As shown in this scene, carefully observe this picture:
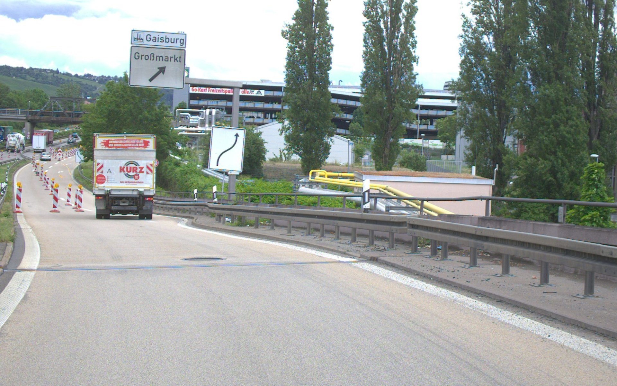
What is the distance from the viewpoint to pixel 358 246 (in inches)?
873

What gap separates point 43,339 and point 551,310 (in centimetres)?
521

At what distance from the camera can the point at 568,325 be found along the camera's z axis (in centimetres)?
1079

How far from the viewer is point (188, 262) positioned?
18606mm

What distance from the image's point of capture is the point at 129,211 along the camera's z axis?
46.8m

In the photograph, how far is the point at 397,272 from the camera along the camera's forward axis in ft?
54.7

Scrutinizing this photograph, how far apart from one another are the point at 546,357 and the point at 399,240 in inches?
451

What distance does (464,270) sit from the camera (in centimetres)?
1622

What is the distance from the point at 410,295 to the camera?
1357cm

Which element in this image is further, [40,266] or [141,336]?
[40,266]

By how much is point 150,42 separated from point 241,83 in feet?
16.3

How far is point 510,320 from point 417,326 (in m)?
1.07

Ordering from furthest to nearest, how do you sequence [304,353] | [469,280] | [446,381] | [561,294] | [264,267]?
1. [264,267]
2. [469,280]
3. [561,294]
4. [304,353]
5. [446,381]

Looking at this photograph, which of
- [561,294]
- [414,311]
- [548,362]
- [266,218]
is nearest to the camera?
[548,362]

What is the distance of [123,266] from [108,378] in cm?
990

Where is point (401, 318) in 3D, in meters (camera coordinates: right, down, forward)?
(0.99, 1.33, 11.46)

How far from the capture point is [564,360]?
28.9ft

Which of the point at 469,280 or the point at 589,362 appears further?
the point at 469,280

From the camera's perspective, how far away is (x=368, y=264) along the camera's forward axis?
1791cm

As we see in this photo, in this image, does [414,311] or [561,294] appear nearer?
[414,311]

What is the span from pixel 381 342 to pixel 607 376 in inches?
91.7

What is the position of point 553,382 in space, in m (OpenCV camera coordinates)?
(1.78, 1.38, 7.93)

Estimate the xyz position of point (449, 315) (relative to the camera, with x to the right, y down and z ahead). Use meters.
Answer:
(1.51, 1.33, 11.68)
